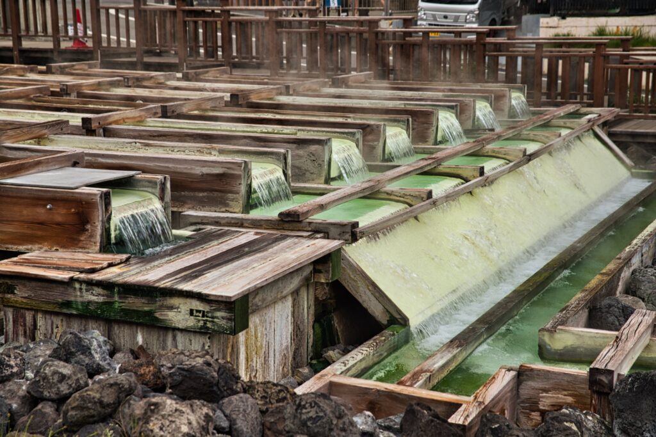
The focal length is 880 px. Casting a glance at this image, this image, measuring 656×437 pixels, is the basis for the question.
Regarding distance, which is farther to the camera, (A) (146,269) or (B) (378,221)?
(B) (378,221)

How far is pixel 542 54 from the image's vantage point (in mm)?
13633

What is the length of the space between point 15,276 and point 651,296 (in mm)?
4780

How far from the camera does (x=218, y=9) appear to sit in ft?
48.1

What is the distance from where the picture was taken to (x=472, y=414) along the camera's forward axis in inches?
159

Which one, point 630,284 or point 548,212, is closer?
point 630,284

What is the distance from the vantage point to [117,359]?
4539 mm

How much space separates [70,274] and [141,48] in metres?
11.2

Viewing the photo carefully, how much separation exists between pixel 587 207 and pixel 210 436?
7.72 m

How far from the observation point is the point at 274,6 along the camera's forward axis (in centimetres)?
1645

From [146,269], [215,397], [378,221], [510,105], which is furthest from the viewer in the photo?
[510,105]

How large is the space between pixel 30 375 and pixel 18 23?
12229 mm

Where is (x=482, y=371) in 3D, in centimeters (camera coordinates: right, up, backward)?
(97, -96, -555)

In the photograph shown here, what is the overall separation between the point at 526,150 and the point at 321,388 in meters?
6.43

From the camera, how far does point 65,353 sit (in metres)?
4.32

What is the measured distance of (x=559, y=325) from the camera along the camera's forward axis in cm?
548

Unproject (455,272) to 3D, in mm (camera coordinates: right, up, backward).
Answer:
(1006, -431, -6988)

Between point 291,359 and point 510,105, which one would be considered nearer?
point 291,359

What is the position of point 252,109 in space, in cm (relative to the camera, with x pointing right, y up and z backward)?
(-88, 128, -1028)

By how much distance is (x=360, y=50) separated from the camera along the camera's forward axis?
14836 mm

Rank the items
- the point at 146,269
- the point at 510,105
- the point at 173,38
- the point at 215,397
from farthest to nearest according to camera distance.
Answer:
the point at 173,38
the point at 510,105
the point at 146,269
the point at 215,397

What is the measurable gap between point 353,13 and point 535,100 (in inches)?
458

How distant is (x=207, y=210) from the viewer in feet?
21.4
